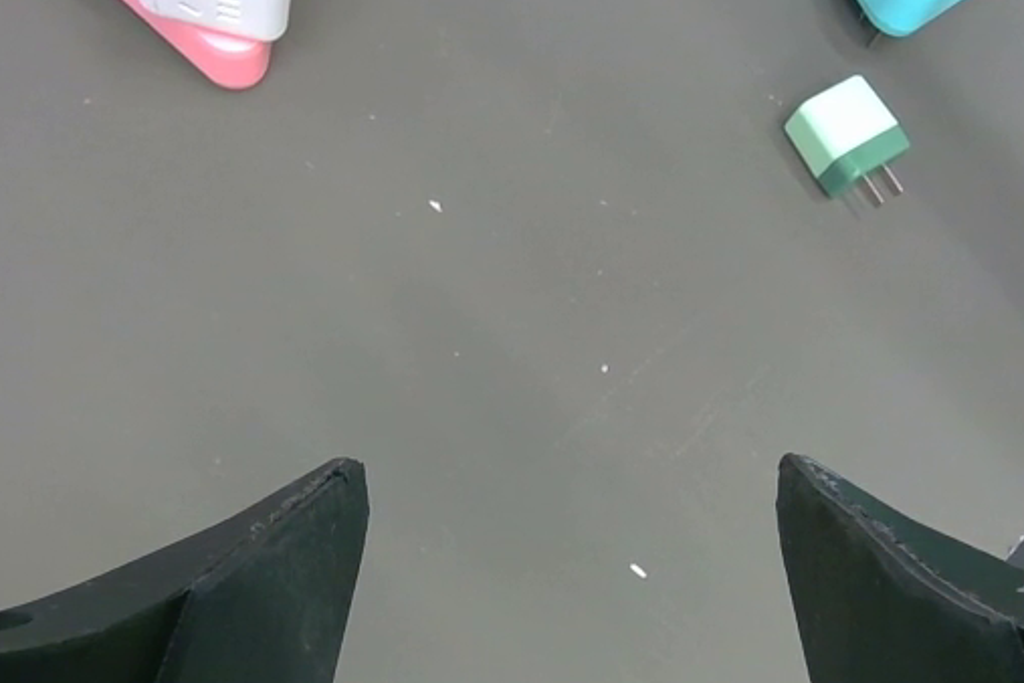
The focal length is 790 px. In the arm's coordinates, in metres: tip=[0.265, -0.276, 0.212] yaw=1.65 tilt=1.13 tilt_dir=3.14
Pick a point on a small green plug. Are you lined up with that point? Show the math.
Small green plug: pixel (847, 136)
Going straight down, the gripper lands at: (499, 536)
Offset right in the image ≈ 0.158 m
Offset up in the image ≈ 0.185 m
Image right, in the arm's axes = (cos(yaw), sin(yaw)) = (cos(1.65), sin(1.65)) = (-0.079, 0.997)
Image up, in the arm's axes = (-sin(yaw), cos(yaw)) = (-0.997, -0.079)
Move = offset right × image right + offset up × image up = 0.158 × (-0.079, 0.997) + 0.185 × (-0.997, -0.079) = (-0.197, 0.143) m
New position = tip + move = (0.265, -0.276) + (-0.197, 0.143) = (0.068, -0.133) m
Length of the move = √((-0.197)² + 0.143²) = 0.243 m
Lined up (within 0.02 m)? 0.243 ≥ 0.02, so no
